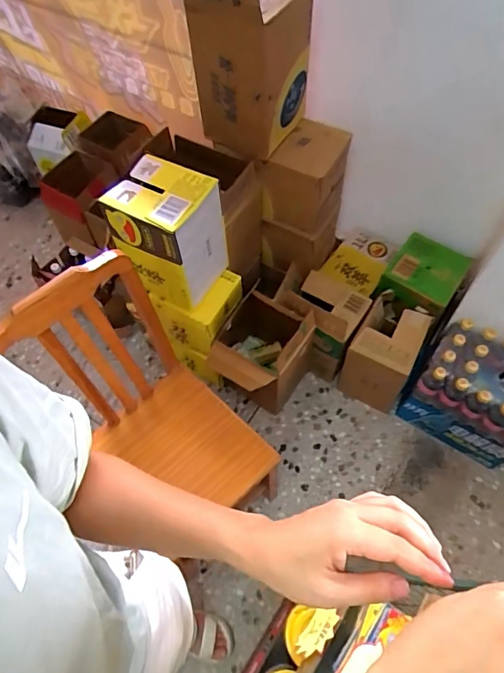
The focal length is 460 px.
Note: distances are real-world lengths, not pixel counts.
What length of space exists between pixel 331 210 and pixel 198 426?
2.348 feet

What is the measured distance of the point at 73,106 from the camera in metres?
1.765

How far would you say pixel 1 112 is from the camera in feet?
5.685

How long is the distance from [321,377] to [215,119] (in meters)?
0.855

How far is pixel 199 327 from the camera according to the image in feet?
4.112

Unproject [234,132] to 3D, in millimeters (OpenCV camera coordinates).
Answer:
(-43, -509, 1151)

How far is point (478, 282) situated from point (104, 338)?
961 mm

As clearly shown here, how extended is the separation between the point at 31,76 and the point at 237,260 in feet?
3.678

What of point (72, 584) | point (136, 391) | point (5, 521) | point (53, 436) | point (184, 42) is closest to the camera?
point (5, 521)

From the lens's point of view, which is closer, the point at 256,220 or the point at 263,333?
the point at 256,220

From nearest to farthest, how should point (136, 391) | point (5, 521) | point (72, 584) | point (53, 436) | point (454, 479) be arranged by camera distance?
1. point (5, 521)
2. point (72, 584)
3. point (53, 436)
4. point (136, 391)
5. point (454, 479)

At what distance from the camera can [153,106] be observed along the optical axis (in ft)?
4.970

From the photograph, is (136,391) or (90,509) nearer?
(90,509)

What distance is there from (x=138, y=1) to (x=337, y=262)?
3.097 feet

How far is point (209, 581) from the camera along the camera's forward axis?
1312mm

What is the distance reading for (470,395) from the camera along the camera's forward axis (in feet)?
3.955

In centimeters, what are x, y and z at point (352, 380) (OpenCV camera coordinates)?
(31.9, 14.0, 146.1)

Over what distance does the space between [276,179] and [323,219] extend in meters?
0.195

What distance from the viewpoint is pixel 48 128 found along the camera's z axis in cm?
163.8

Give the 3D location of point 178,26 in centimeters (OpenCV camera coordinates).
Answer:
(-19.2, -80.9, 120.4)

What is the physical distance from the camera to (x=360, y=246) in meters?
1.623

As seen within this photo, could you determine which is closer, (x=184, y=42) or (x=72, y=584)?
(x=72, y=584)

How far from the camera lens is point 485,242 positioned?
5.100ft
